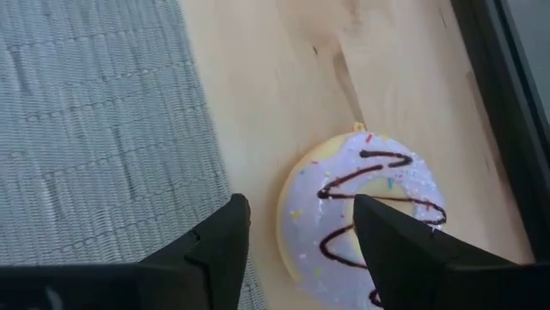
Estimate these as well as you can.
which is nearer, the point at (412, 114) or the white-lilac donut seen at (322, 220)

white-lilac donut seen at (322, 220)

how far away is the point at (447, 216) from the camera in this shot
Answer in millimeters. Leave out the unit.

166

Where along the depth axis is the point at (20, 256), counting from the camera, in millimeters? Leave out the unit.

106

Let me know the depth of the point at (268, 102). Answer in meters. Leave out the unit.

0.143

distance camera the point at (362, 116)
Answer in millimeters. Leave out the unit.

157

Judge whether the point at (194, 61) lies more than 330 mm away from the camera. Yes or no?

no

